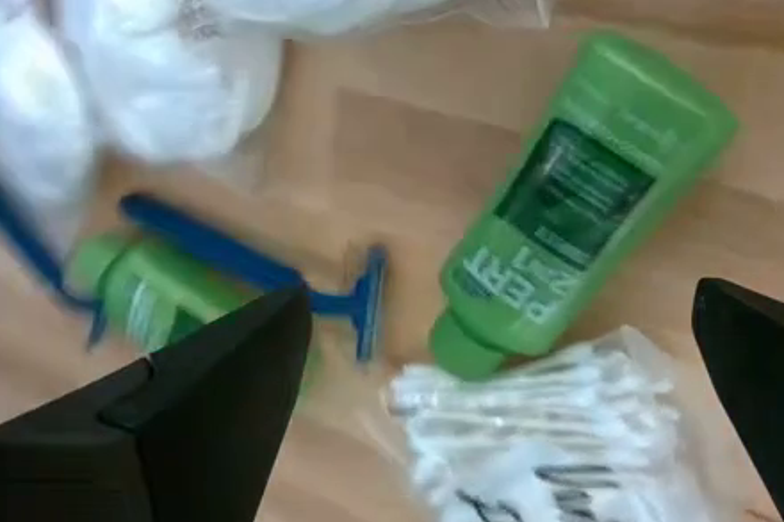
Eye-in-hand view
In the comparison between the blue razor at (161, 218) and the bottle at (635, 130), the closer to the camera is the bottle.
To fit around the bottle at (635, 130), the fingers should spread 0.031 m.
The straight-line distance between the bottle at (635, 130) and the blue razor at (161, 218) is 0.178 m.
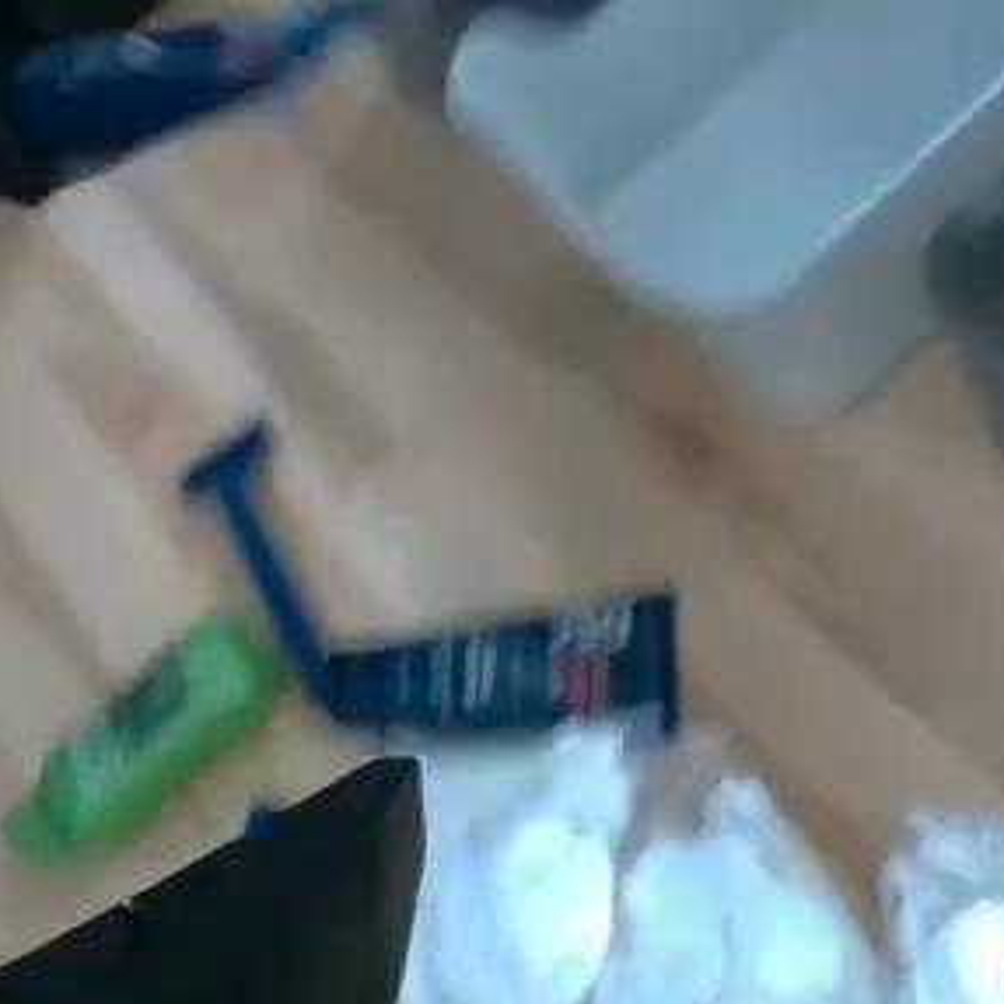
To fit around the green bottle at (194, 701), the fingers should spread 0.034 m.
